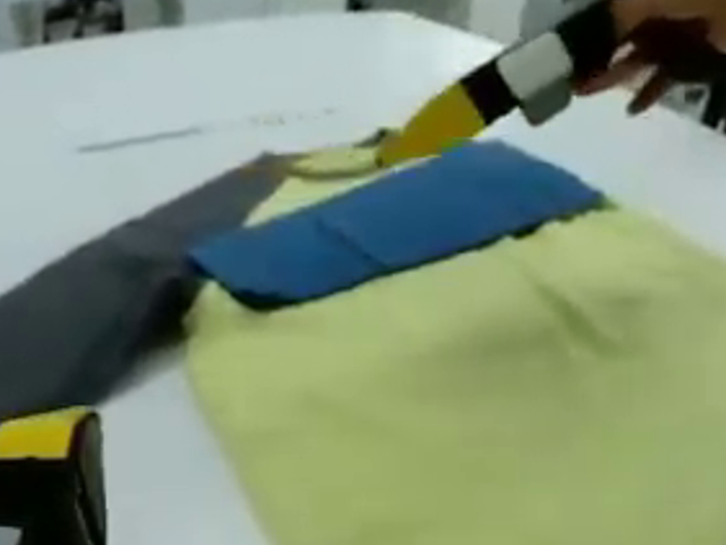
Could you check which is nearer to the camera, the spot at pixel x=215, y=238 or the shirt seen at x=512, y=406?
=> the shirt seen at x=512, y=406
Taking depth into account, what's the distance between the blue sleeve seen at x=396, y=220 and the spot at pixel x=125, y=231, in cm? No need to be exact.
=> approximately 20 cm
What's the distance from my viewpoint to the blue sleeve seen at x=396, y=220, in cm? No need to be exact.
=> approximately 39 cm
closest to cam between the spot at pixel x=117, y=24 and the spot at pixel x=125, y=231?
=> the spot at pixel x=125, y=231
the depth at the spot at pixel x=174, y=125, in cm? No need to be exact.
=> approximately 54 cm
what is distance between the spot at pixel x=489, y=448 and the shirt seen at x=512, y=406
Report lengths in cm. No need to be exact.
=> approximately 3 cm
